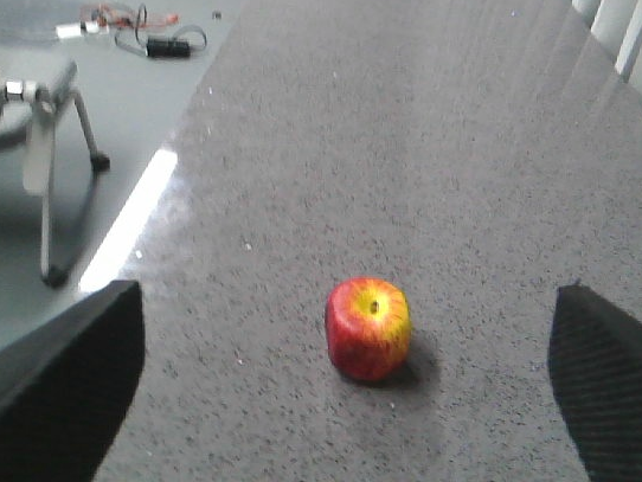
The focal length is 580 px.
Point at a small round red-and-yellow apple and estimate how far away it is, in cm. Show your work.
Position in the image: (368, 328)
Endpoints: (368, 277), (368, 381)
Span in pixels = 381 - 277 = 104 px
Real span ~ 7.9 cm
Depth = focal length * real span / span in pixels = 580 * 7.9 / 104 = 44.1 cm
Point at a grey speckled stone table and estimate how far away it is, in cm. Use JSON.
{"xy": [390, 126], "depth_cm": 78.7}
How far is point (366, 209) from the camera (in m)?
0.640
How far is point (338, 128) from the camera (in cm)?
76.5
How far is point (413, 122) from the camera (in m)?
0.804
